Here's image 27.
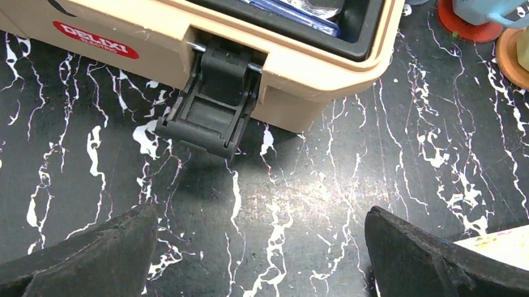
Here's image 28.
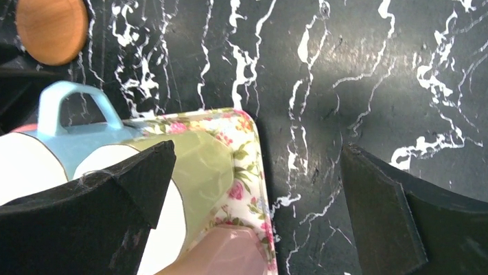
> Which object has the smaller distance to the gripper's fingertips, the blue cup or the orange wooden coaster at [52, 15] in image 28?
blue cup
